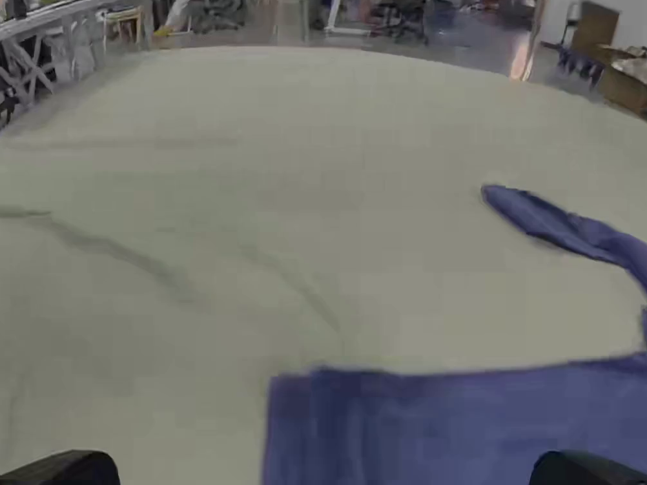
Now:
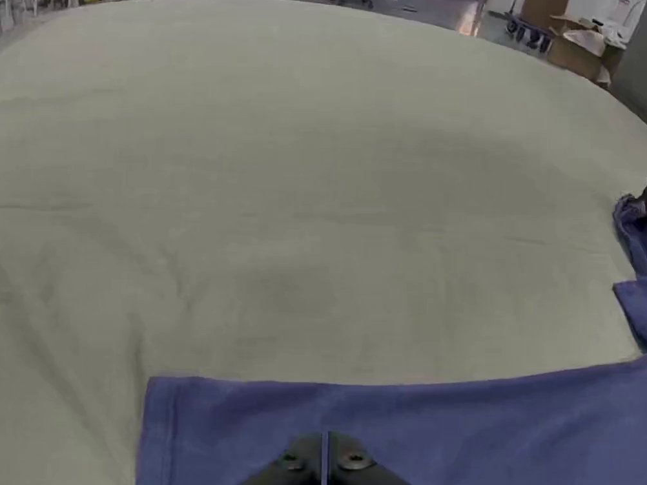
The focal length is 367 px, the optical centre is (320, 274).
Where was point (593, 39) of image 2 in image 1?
[641, 67]
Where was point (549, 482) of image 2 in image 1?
[581, 440]
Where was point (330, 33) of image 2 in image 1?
[401, 84]
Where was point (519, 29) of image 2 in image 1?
[571, 60]
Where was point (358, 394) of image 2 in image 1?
[445, 367]
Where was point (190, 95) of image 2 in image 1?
[295, 143]
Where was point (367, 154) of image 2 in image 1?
[443, 198]
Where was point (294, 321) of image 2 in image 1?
[400, 318]
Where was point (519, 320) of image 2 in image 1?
[559, 324]
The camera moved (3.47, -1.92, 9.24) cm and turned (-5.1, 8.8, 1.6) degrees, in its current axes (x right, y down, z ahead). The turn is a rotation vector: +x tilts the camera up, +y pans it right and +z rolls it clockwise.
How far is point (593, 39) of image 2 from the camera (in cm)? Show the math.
Match in image 1: (641, 67)
Lens distortion: too large to triangulate
Estimated depth ≈ 285.4 cm
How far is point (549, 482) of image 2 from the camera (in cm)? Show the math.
Match in image 1: (581, 440)
Lens distortion: too large to triangulate
Estimated depth ≈ 16.3 cm
